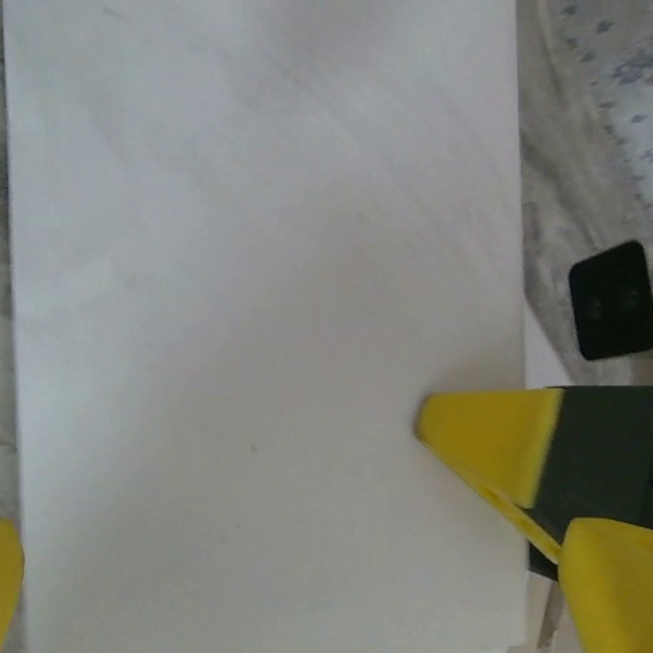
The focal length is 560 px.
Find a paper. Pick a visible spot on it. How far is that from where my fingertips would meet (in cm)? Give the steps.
Where the fingertips would meet: at (289, 549), depth ≈ 9.3 cm
Paper: at (267, 208), depth ≈ 17.1 cm
Ahead = object depth - fingertip depth = 17.1 - 9.3 = 7.8 cm
Right of the fingertips ≈ -0.6 cm
Down from the fingertips ≈ -7.6 cm
Straight-line distance = √(ahead² + right² + down²) = √(7.8² + (-0.6)² + (-7.6)²) = 10.9 cm
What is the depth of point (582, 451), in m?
0.153
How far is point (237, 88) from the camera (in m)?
0.173
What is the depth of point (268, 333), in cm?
16.9
